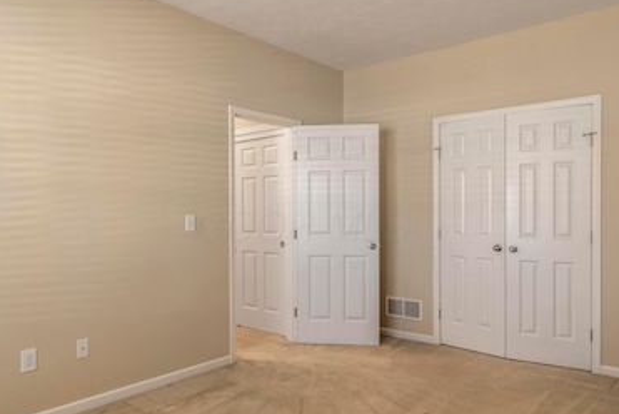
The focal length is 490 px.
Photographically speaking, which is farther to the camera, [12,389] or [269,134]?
[269,134]

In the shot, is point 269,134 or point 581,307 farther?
point 269,134

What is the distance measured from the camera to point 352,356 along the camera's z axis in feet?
13.3

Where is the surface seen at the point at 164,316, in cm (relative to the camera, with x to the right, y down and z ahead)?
(-103, 77, 338)

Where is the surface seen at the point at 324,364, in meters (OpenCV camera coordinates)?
(0.12, 1.26, 3.82)

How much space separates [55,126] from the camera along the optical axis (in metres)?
2.84

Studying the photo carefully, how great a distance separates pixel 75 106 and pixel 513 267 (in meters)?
3.43

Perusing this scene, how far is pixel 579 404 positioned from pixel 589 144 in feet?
6.07

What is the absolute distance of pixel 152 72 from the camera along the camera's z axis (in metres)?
3.34

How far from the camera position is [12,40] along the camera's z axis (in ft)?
8.74

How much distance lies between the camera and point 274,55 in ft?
14.1

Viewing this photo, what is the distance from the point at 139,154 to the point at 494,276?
9.75ft

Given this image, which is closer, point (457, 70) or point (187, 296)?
point (187, 296)

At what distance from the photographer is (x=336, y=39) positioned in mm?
4154

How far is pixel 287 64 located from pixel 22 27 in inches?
88.4

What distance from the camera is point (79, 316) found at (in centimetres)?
292

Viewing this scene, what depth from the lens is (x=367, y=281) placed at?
4.46m

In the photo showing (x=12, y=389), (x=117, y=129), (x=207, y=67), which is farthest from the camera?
(x=207, y=67)

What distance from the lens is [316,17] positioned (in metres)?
3.70

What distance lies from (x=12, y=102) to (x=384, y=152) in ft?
10.4

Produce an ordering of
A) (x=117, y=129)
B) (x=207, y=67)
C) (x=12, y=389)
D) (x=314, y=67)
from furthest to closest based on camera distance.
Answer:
(x=314, y=67) > (x=207, y=67) > (x=117, y=129) > (x=12, y=389)

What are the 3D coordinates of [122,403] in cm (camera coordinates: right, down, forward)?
(-120, 126, 304)

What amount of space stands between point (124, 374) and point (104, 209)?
3.58 ft
